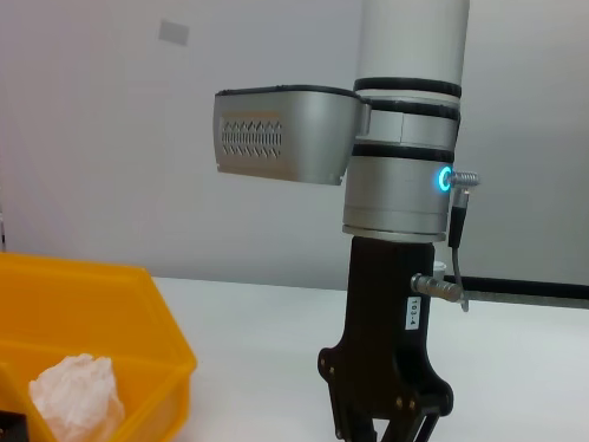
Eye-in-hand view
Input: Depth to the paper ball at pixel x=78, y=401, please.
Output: It's roughly 41.0 centimetres from the lens.
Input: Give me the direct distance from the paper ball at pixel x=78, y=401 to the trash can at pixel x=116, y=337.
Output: Roughly 6.0 centimetres in a straight line.
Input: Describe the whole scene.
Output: A robot arm with a silver and white upper section and a black gripper reaches down over a white surface. To the left is an open yellow-orange container with something white and crumpled inside. A plain pale wall fills the background.
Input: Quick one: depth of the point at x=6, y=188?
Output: Its depth is about 80.8 centimetres.
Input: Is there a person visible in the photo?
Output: No, there is no person in view.
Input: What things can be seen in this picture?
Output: A robot arm with a black gripper, a yellow-orange container, a crumpled white item, a white surface and a pale wall are in view.
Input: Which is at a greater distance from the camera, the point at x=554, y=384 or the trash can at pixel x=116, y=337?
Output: The more distant is the point at x=554, y=384.
